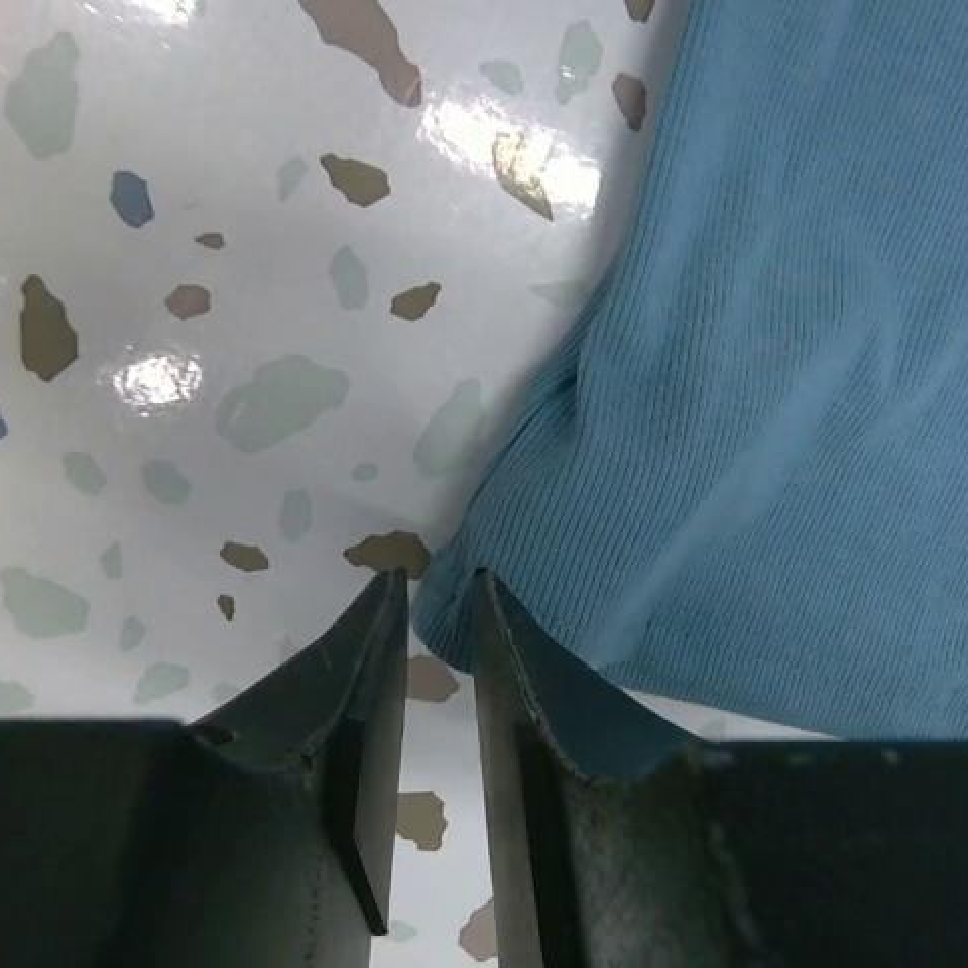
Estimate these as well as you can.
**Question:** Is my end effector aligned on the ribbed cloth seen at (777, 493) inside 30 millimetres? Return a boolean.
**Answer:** false

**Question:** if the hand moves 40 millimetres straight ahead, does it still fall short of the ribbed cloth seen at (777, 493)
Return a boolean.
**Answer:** false

